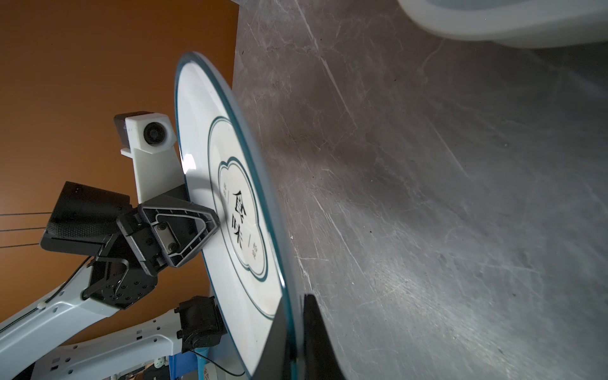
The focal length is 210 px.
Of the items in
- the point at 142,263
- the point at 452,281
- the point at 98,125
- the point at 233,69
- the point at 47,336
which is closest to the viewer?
the point at 452,281

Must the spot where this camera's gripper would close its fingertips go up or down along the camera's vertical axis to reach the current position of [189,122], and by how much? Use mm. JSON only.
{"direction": "up", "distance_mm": 98}

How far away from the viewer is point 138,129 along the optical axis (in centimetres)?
19.4

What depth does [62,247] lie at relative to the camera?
22.8cm

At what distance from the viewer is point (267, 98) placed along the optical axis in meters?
0.457

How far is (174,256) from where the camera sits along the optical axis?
0.201 m

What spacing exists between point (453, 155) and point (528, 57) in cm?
7.4

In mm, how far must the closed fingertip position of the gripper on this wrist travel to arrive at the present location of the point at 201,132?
139

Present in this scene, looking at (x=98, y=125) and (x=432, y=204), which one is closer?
(x=432, y=204)

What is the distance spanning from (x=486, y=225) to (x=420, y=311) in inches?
3.77

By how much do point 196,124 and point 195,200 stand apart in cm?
8.2

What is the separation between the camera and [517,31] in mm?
92

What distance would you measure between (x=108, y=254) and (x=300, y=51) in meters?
0.388

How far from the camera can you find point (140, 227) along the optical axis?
0.204 m

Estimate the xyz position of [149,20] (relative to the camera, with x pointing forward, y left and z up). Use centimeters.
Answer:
(53.4, 36.8, 38.4)

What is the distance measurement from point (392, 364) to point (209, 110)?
28.6 cm

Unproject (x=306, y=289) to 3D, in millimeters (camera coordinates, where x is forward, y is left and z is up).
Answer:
(339, -14, -157)

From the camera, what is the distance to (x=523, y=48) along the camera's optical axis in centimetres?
15.1

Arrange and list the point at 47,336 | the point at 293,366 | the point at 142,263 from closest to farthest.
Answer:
the point at 293,366, the point at 142,263, the point at 47,336

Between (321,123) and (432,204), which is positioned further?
(321,123)

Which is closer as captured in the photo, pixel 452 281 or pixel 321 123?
pixel 452 281

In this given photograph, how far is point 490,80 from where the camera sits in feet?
0.541

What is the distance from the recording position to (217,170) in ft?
0.566

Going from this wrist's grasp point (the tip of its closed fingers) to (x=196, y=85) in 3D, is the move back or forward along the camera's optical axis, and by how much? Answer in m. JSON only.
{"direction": "forward", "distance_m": 0.046}

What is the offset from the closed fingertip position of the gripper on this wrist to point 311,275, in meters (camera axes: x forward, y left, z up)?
(0.235, -0.023, -0.082)

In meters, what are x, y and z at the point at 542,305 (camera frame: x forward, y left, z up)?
(0.142, -0.163, -0.076)

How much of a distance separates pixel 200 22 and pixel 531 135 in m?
0.726
